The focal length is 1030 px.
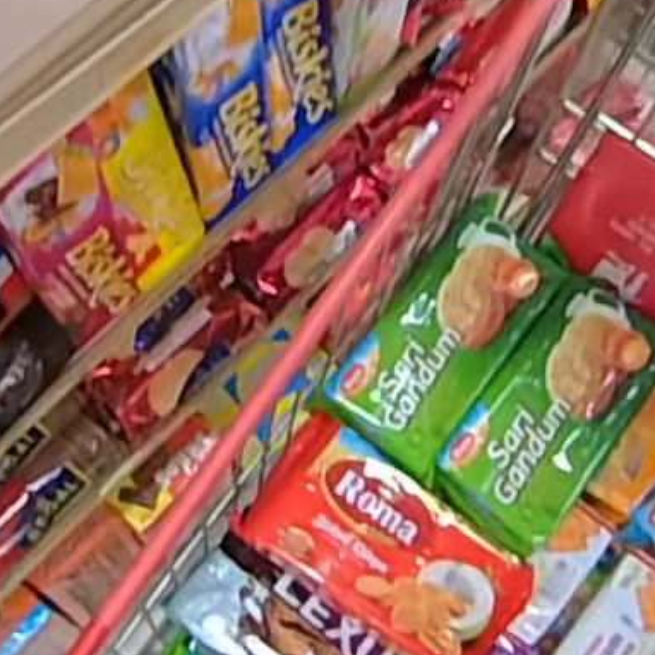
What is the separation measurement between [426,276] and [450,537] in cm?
20.0

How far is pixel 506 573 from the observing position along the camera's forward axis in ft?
2.410

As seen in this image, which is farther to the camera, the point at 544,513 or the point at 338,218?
the point at 338,218

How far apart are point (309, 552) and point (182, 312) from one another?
0.830 feet

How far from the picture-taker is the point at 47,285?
0.593 meters

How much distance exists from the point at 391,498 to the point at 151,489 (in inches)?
14.57

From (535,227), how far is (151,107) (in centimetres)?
36.2

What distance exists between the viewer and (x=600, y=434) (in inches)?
30.84

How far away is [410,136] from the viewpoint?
0.976 m

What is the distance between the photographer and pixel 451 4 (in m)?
0.766

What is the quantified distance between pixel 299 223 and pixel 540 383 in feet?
0.900

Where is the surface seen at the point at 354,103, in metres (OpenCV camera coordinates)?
(0.017, -0.158, 0.751)

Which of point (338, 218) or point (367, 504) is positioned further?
point (338, 218)

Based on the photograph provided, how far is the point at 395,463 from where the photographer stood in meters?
0.758

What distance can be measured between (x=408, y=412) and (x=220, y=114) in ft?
0.855

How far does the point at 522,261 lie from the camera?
814mm

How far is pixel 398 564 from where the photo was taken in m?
0.725

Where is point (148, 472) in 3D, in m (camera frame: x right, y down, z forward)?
(-0.179, 0.146, 1.014)

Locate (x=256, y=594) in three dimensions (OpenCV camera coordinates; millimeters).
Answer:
(-52, 195, 742)

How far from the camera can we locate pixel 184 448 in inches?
40.81
